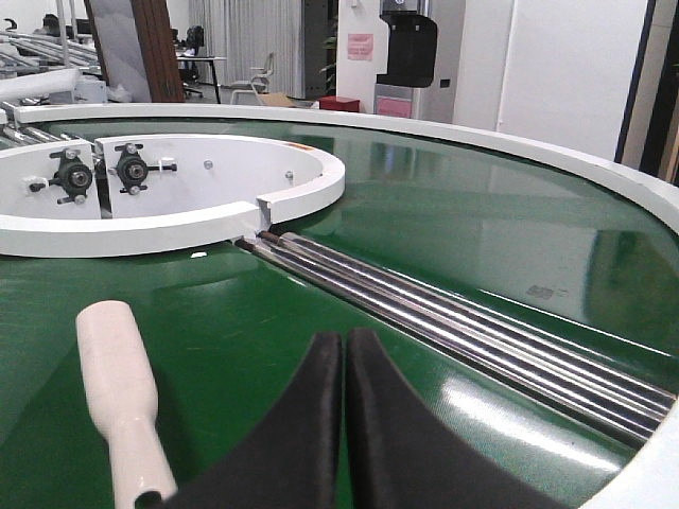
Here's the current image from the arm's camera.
**depth of the point at (525, 42)**
About 124.7 in.

**What's the depth to the point at (181, 311)?**
About 19.6 in.

**How far away does the point at (620, 486) sit from the point where this was shot?**
About 12.0 in.

**Need depth of the point at (7, 384) from the camera.**
About 15.4 in.

**i need the depth for the point at (218, 282)**
About 22.0 in.

